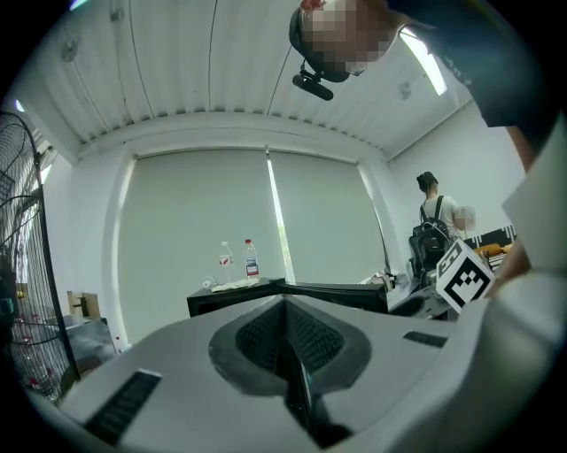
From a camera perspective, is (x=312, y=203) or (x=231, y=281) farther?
(x=312, y=203)

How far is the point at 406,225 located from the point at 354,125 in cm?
198.3

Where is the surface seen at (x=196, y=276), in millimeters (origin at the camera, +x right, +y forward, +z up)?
(-751, 1041, -418)

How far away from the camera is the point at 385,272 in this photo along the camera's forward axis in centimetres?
176.4

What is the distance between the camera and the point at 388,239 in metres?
1.852

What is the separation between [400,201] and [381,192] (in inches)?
25.97

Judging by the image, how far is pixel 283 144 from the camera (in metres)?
1.659

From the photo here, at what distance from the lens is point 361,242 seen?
172.3 centimetres

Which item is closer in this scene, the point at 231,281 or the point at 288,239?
the point at 231,281

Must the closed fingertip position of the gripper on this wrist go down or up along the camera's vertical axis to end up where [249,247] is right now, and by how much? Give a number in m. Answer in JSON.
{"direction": "down", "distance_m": 0.044}

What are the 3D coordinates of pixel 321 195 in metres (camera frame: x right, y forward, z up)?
(0.530, 1.704, 0.457)

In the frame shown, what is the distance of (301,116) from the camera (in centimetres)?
155.2

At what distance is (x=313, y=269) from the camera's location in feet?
4.549

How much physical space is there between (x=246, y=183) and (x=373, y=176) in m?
2.122

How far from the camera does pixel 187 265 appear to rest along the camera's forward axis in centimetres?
104.0

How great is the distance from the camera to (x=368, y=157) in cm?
212.0

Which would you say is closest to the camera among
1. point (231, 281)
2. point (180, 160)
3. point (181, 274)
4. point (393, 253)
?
point (231, 281)

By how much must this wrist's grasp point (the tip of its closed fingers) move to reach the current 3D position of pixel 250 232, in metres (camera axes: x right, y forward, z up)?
(-0.310, 1.188, 0.026)

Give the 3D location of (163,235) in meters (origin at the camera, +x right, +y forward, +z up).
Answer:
(-1.108, 1.029, -0.059)

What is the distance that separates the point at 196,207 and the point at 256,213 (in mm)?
614

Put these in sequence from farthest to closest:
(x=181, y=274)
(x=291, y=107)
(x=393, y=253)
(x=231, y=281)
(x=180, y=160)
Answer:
(x=393, y=253) > (x=291, y=107) > (x=180, y=160) > (x=181, y=274) > (x=231, y=281)

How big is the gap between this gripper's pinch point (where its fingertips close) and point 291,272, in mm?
1263

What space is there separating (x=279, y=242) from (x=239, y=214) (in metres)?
0.495

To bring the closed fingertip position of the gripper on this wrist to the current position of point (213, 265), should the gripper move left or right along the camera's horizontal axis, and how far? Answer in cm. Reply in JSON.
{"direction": "left", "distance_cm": 61.8}

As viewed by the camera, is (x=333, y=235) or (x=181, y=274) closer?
(x=181, y=274)

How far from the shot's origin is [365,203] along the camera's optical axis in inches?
77.96

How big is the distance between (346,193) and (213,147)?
1948 mm
